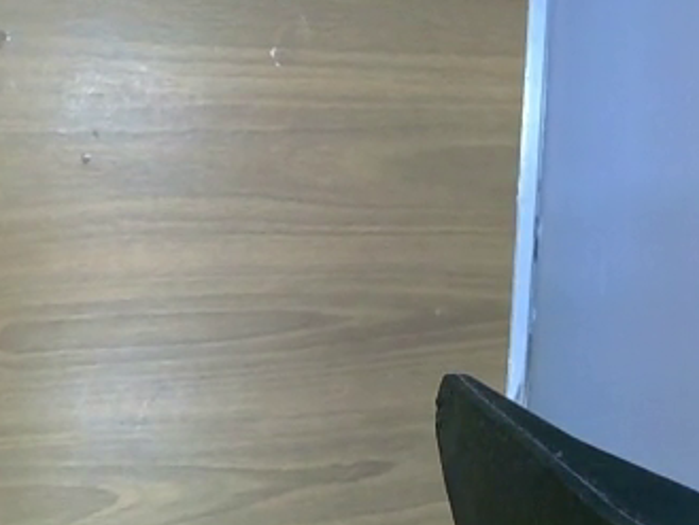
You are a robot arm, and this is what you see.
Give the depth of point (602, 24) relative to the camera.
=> Somewhere near 41.1 cm.
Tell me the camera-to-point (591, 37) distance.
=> 41.6 cm from the camera.
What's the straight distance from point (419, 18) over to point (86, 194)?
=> They're about 17.5 cm apart.
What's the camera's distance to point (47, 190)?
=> Estimated at 34.2 cm.
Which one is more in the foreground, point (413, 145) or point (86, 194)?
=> The closer one is point (86, 194).
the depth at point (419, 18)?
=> It's about 39.9 cm away.
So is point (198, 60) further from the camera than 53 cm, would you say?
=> nope
